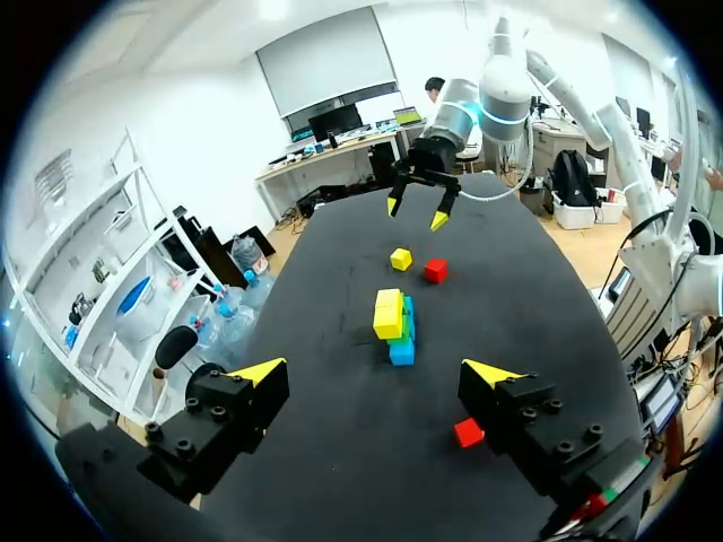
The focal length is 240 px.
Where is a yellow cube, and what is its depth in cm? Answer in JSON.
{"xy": [388, 316], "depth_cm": 29.4}
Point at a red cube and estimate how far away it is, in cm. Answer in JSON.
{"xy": [435, 270], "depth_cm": 41.6}
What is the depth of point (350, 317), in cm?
43.2
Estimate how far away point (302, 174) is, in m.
3.259
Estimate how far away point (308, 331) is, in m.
0.433
